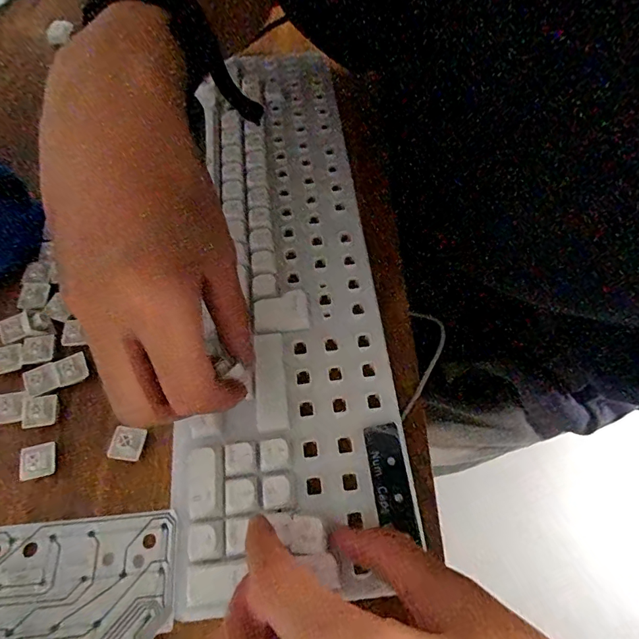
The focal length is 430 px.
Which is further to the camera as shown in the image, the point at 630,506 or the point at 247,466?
the point at 630,506

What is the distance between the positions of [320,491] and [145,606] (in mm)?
97

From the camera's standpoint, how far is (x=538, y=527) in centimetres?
42.4

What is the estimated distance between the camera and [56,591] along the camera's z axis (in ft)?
0.679

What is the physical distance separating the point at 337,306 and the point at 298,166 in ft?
0.417

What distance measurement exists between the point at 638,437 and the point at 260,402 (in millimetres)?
396

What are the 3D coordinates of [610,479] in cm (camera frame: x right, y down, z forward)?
(28.4, 15.6, 41.9)

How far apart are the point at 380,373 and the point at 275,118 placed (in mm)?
235

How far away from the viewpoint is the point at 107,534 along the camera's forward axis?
0.220 m

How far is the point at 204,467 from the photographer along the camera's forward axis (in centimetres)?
22.8

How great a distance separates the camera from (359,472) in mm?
228

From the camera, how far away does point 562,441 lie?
0.455 metres

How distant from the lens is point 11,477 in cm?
23.5

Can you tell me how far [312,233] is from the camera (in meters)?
0.303

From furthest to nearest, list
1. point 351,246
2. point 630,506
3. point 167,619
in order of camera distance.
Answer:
point 630,506 → point 351,246 → point 167,619

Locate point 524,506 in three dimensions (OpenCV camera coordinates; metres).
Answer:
(0.210, 0.191, 0.440)

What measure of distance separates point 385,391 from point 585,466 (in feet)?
1.034

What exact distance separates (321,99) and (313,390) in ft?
0.851

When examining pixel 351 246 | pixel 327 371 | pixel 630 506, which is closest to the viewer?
pixel 327 371

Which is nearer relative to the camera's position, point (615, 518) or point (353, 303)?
point (353, 303)

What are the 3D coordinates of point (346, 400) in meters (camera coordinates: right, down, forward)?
(0.015, 0.046, 0.247)

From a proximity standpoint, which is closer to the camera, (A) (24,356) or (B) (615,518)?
(A) (24,356)

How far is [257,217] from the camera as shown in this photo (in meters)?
0.306
